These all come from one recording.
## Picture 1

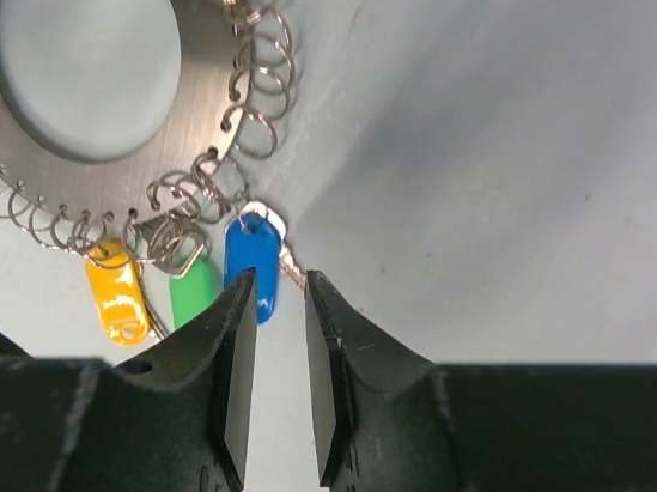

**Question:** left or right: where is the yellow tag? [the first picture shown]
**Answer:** left

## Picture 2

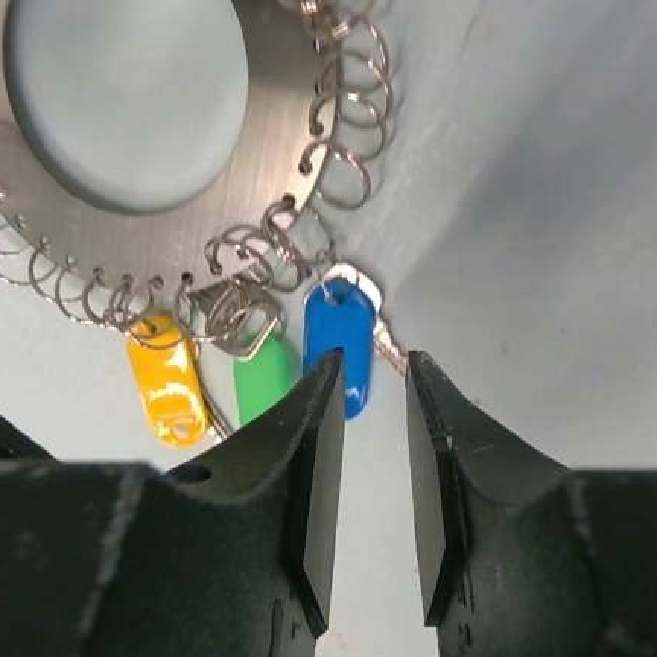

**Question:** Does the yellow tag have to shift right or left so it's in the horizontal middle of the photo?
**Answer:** right

